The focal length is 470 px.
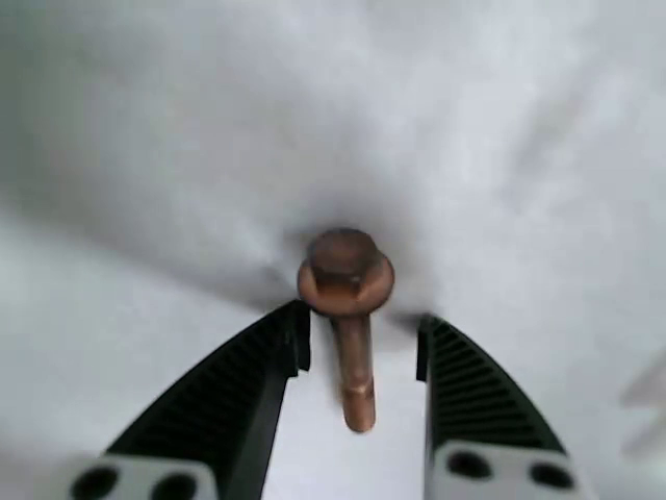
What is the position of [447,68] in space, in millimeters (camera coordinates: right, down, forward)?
(23, -37, 96)

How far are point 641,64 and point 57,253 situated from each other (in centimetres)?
14.6

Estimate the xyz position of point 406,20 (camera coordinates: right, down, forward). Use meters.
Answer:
(0.014, -0.044, 0.091)

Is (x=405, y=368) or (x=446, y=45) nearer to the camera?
(x=446, y=45)

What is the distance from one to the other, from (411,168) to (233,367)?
2.39 inches

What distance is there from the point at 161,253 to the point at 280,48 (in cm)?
6.3

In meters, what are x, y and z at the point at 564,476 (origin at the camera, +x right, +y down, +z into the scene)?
(0.036, 0.036, 0.074)

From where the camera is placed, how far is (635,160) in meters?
0.106

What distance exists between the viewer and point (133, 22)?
92 millimetres

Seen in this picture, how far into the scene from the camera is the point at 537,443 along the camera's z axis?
0.082 meters

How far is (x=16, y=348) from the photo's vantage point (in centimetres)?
15.1

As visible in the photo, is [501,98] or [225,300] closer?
[501,98]

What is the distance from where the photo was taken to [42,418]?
173mm

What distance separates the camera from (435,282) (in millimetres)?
129

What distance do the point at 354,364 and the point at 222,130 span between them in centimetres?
7.1

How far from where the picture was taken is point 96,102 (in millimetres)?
101

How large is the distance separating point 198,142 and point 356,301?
0.170 ft

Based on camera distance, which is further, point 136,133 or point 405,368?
point 405,368

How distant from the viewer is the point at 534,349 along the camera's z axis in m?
0.143

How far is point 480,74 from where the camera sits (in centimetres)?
9.6

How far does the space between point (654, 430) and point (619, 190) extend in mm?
103

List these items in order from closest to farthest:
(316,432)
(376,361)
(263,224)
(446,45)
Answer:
(446,45) < (263,224) < (376,361) < (316,432)

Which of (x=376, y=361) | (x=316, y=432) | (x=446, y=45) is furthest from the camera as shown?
(x=316, y=432)
